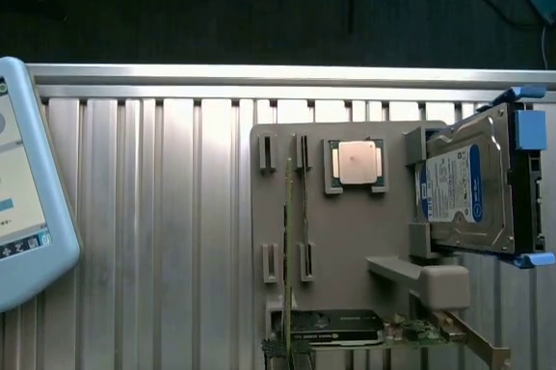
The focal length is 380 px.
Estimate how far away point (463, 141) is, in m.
0.29
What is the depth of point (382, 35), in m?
1.29
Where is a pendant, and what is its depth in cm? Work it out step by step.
Position in the image: (0, 183)
Edge pixels: (20, 61), (20, 303)
Size in pixels = 303 - 61 = 242 px
True size ≈ 22.7 cm
Depth = focal length * true size / size in pixels = 380 * 22.7 / 242 = 35.6 cm
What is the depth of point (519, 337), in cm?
40.4
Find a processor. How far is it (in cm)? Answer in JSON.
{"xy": [357, 163], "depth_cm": 37.6}
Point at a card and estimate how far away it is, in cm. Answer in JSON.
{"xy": [424, 331], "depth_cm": 33.4}
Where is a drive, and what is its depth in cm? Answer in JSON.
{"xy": [472, 189], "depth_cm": 28.2}
